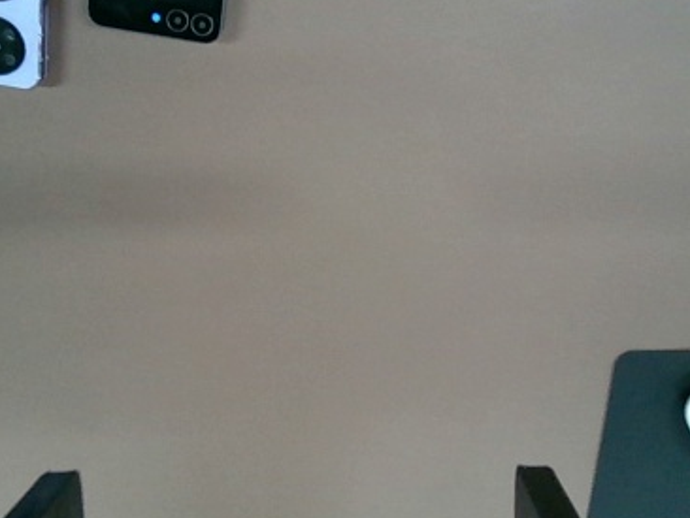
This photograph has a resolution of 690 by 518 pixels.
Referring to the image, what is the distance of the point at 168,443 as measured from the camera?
52.4cm

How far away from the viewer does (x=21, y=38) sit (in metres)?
0.383

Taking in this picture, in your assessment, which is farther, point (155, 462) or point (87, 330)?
point (155, 462)

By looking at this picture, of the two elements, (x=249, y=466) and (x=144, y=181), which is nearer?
(x=144, y=181)

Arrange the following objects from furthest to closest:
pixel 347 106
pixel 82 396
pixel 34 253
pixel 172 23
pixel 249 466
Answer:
pixel 249 466 > pixel 82 396 > pixel 34 253 > pixel 347 106 > pixel 172 23

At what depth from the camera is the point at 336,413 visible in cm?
51.9

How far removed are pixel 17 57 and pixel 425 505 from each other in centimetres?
41.7

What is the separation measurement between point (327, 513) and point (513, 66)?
35.3 cm

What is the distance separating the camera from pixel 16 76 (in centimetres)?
39.2

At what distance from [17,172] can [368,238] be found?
214mm

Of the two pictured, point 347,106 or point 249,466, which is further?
point 249,466

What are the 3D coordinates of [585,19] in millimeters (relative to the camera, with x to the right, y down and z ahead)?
(136, -136, 404)

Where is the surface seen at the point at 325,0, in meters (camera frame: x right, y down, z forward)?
(-0.011, -0.143, 0.394)

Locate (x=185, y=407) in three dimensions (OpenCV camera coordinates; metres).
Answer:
(-0.109, 0.102, 0.511)

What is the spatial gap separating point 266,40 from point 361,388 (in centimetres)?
24.4

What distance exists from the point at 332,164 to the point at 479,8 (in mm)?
123

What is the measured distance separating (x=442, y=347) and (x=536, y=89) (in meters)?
0.183

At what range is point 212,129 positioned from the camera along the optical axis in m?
0.423

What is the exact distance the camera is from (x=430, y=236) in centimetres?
46.1

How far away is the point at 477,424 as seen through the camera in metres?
0.531

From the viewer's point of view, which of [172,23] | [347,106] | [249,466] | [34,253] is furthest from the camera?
[249,466]

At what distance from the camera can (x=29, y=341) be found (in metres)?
0.481

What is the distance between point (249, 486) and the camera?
54.6cm
